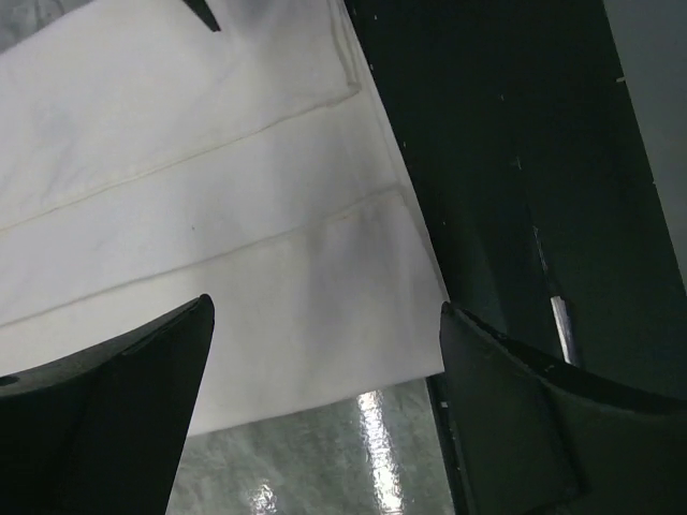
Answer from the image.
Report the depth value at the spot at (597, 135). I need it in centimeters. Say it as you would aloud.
twenty centimetres
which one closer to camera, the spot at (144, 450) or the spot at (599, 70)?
the spot at (144, 450)
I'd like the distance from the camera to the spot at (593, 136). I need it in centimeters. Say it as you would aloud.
twenty centimetres
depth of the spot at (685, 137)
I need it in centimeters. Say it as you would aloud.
nineteen centimetres
